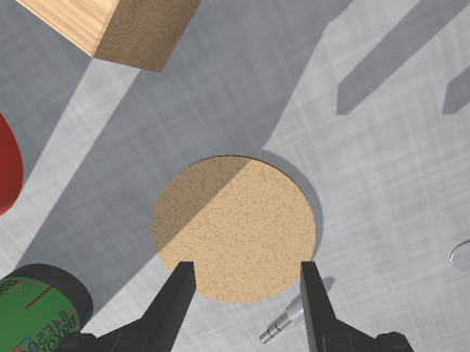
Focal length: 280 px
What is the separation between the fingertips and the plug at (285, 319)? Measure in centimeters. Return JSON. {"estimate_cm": 8.4}
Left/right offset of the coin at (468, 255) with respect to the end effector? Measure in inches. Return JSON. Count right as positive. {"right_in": 5.1}
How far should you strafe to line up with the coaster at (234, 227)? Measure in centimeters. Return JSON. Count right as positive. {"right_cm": -1.2}
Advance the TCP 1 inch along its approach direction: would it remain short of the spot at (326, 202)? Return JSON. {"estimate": true}
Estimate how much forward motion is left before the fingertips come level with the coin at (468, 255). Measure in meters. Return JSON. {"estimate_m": 0.053}
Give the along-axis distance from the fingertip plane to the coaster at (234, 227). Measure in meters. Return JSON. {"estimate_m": 0.052}
